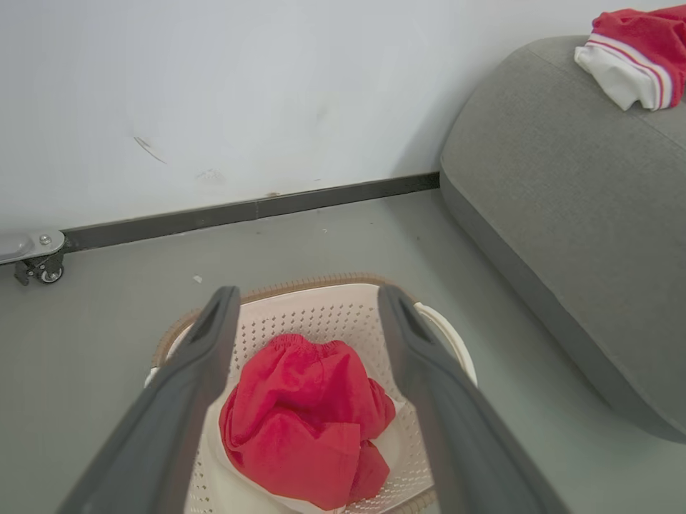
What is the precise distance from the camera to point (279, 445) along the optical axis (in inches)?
13.89

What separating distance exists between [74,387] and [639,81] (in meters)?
0.755

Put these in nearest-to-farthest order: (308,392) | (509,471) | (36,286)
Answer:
(509,471) → (308,392) → (36,286)

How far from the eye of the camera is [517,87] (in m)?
0.503

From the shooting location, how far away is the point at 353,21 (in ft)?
1.486

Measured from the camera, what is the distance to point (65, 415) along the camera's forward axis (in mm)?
400

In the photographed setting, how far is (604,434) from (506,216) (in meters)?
0.332

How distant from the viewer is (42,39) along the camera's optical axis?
0.330 m

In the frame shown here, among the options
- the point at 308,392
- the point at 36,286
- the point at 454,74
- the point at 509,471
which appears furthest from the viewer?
the point at 454,74

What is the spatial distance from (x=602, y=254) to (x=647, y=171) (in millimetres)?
104

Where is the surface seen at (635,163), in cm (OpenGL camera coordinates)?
(32.2, 10.3, -39.8)

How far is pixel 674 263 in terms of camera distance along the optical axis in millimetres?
378

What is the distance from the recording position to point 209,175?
55.1cm

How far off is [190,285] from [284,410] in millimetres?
272

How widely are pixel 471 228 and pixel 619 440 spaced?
37.2 cm

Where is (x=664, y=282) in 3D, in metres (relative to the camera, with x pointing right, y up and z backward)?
(0.342, -0.027, -0.388)

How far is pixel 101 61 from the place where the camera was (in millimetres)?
369

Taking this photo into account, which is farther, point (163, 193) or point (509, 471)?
point (163, 193)

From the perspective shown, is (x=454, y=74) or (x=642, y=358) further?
(x=454, y=74)

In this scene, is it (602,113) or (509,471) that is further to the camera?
(602,113)

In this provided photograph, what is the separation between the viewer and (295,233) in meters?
0.653

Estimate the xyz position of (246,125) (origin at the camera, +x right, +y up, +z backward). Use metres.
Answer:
(-0.142, 0.197, -0.509)

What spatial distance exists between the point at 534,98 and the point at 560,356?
394 millimetres
